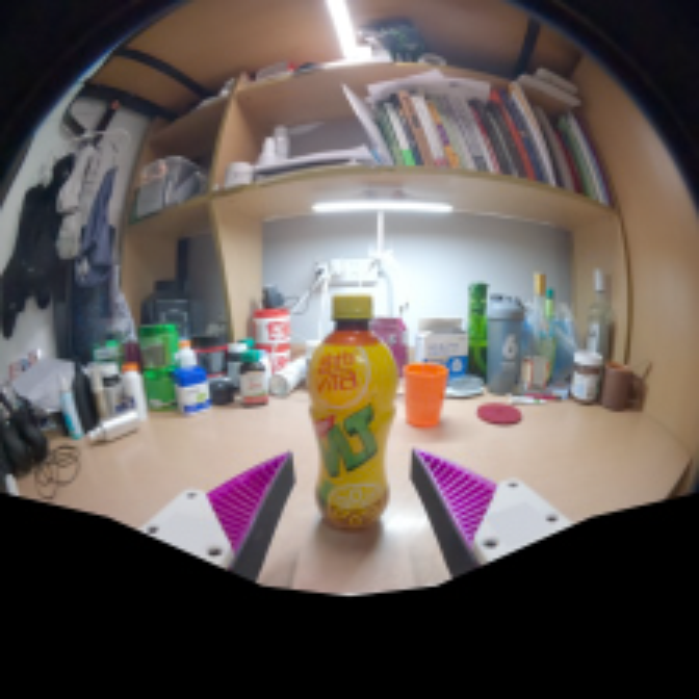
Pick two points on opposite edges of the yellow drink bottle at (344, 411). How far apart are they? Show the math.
Actual span ≈ 6.1 cm
Edge pixels: (310, 411), (394, 411)
Span in the image = 394 - 310 = 84 px
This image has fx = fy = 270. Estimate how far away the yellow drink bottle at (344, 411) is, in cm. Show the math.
Distance from the camera = focal length · actual span / span in the image = 270 · 6.1 / 84 = 19.6 cm
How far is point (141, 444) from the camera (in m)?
0.318
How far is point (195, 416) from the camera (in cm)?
45.3
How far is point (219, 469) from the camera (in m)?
0.298
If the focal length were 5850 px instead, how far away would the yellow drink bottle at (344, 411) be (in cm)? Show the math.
Distance from the camera = focal length · actual span / span in the image = 5850 · 6.1 / 84 = 424.8 cm
